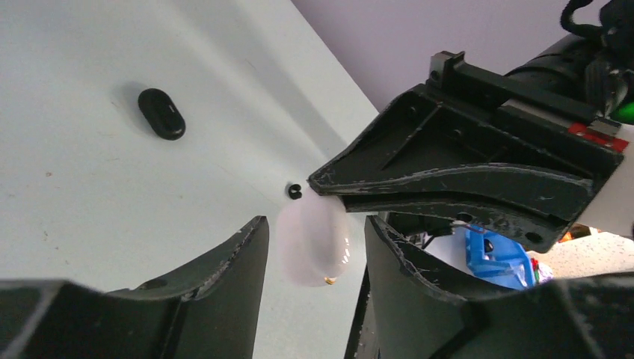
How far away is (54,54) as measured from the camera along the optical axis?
337mm

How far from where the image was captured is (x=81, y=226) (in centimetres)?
31.1

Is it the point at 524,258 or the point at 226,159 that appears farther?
the point at 524,258

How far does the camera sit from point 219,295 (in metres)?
0.08

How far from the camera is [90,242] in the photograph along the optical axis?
0.31 m

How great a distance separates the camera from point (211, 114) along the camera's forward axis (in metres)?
0.46

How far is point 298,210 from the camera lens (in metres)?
0.17

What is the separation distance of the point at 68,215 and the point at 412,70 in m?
0.73

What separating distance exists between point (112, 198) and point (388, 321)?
34.2 cm

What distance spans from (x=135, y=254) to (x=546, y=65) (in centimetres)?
38.5

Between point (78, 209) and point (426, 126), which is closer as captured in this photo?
point (426, 126)

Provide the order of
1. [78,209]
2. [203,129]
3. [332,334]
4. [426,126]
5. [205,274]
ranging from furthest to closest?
[332,334] > [203,129] > [78,209] > [426,126] > [205,274]

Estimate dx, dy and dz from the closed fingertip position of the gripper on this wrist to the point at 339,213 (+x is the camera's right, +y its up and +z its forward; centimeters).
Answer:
(1.2, 0.2, 1.8)

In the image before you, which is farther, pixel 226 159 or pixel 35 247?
pixel 226 159

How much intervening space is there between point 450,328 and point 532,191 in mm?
115

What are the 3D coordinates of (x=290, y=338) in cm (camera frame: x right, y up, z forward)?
(-4.0, -21.9, 44.3)

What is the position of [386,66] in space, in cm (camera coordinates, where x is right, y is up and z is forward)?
(16.7, 28.1, 79.3)

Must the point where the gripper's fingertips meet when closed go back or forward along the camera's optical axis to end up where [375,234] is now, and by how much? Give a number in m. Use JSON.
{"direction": "back", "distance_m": 0.034}

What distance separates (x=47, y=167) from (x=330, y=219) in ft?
1.00

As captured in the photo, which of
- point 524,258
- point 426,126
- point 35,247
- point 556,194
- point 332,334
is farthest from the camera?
point 524,258

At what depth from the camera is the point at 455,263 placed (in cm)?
89.3

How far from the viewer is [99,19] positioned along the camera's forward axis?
0.38 metres

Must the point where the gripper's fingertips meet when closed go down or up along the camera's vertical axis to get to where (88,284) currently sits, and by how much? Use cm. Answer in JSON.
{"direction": "down", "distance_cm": 8.0}

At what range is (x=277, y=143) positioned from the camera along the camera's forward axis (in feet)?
1.76

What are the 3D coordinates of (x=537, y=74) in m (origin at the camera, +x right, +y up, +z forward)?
(0.120, 0.058, 0.175)

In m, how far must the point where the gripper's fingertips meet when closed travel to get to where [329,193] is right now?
0.02

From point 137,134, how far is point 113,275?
6.27 inches
